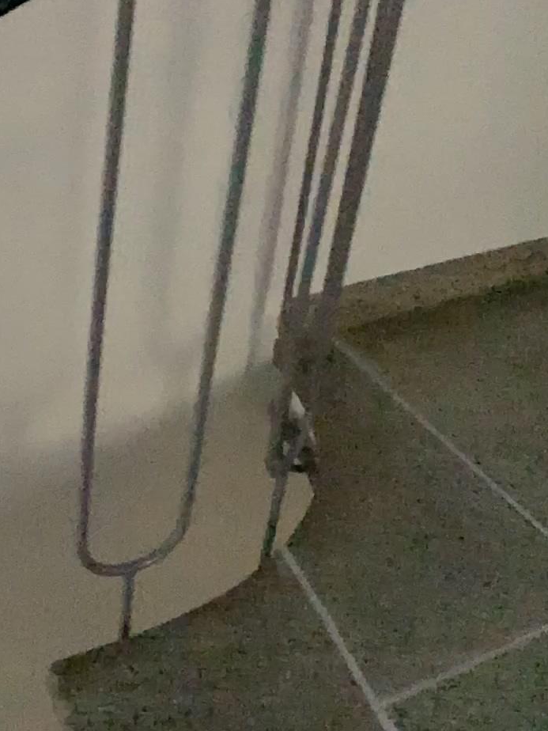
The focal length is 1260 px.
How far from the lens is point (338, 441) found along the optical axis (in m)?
1.97

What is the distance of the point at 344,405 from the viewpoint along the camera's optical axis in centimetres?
203

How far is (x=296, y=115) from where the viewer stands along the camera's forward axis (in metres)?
1.89

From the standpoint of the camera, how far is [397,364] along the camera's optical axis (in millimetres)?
2126

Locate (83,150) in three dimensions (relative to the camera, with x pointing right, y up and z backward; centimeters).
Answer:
(-26, 29, -170)

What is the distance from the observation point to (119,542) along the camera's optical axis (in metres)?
2.19

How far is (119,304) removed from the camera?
1923mm

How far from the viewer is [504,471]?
1.94 meters

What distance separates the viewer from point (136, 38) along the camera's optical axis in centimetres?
170

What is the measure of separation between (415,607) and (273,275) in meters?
0.60

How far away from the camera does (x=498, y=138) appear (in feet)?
7.17

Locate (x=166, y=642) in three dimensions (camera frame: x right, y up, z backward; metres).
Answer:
(-0.13, -0.34, -1.57)

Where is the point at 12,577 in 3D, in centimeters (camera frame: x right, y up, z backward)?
(-44, -36, -211)
